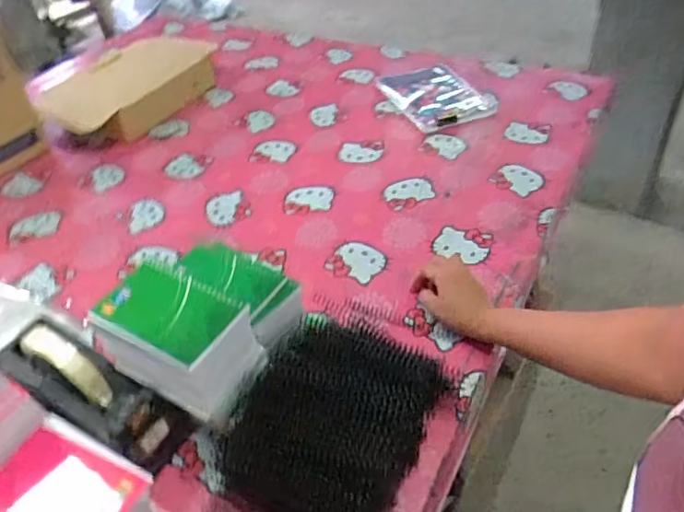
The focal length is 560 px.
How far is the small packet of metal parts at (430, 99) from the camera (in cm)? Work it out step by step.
Edge pixels: (376, 83), (497, 105)
Physical span ≈ 24.3 cm
Apparent span = √((497 - 376)² + (105 - 83)²) = 123 px
Distance from the camera = focal length × physical span / apparent span = 560 × 24.3 / 123 = 110.6 cm
